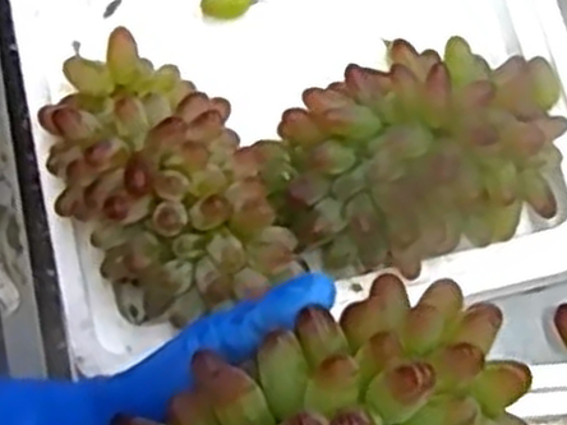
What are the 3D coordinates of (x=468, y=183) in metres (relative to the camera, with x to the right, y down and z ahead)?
(0.091, -0.014, 0.479)

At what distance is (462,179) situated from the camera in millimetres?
478

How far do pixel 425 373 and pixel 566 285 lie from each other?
29.5 cm

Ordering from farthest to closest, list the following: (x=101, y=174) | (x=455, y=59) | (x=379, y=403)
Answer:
1. (x=455, y=59)
2. (x=101, y=174)
3. (x=379, y=403)

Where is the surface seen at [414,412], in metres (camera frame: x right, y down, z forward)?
(0.039, 0.059, 0.288)

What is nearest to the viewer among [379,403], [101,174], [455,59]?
[379,403]

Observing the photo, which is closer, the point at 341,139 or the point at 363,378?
the point at 363,378

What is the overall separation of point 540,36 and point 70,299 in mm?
296

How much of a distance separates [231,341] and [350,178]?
179 mm

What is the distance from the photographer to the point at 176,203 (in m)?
0.465

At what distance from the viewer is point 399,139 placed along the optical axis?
1.552ft

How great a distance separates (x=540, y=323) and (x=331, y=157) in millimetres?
162

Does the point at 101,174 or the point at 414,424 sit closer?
the point at 414,424

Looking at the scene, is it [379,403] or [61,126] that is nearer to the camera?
[379,403]

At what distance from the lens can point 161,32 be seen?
57.8 cm

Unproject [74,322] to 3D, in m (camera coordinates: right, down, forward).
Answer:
(-0.105, 0.055, 0.500)

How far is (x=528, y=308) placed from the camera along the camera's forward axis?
21.50 inches

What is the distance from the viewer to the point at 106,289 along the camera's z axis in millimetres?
513

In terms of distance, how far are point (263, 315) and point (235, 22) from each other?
0.971ft

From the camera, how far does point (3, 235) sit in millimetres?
533

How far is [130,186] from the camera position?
460mm

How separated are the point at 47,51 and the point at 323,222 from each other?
0.608ft

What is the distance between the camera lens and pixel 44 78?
1.759ft
